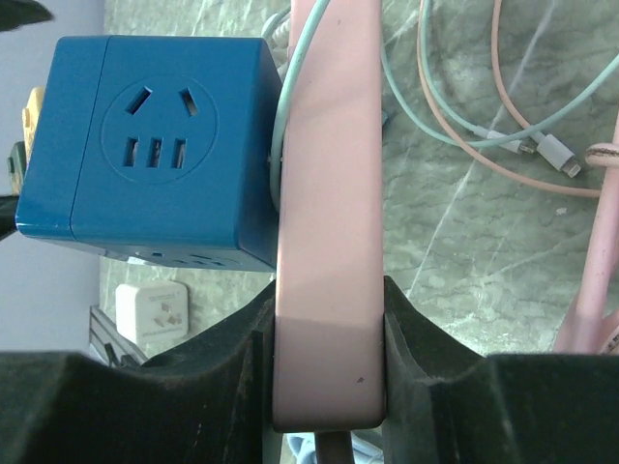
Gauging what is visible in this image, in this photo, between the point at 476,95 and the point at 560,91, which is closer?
the point at 560,91

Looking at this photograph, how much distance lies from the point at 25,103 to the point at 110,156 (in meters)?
0.70

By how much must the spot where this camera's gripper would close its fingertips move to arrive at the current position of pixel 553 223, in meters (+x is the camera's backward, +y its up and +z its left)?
(-0.024, 0.022, -0.097)

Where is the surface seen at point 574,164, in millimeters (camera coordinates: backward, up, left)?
(-166, 28, -112)

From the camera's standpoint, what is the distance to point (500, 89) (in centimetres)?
19.0

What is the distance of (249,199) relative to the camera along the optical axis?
0.11 metres

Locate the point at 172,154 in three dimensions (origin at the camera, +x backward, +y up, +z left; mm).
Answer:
(-109, 20, 34)

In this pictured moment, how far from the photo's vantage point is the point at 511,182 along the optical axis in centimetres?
18.8

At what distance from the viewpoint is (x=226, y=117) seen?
0.11 metres

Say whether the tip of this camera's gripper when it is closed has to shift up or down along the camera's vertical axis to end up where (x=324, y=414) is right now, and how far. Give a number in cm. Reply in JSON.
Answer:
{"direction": "down", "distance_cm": 2.5}

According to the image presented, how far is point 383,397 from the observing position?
100mm

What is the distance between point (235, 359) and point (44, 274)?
77.0 cm

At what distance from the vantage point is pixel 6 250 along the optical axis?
688 mm

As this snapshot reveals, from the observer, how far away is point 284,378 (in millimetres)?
101

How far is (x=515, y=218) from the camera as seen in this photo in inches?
7.36

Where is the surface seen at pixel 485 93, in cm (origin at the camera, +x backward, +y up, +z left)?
(-19.7, 6.8, -8.6)

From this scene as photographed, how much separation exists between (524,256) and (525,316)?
2.8cm

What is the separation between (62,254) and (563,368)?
82.5 cm

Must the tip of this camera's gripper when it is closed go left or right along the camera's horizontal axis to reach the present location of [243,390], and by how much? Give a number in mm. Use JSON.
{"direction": "left", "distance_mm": 22}

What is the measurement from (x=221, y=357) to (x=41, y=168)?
7.4 centimetres

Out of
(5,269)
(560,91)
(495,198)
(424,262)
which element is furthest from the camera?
(5,269)

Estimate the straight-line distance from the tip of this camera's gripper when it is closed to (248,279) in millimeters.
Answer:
232

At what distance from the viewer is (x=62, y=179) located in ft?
0.37

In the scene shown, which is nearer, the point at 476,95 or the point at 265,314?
the point at 265,314

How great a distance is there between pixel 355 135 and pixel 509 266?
121 mm

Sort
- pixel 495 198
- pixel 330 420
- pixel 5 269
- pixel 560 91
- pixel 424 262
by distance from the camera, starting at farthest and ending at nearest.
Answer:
pixel 5 269 → pixel 424 262 → pixel 495 198 → pixel 560 91 → pixel 330 420

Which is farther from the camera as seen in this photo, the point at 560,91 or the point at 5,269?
the point at 5,269
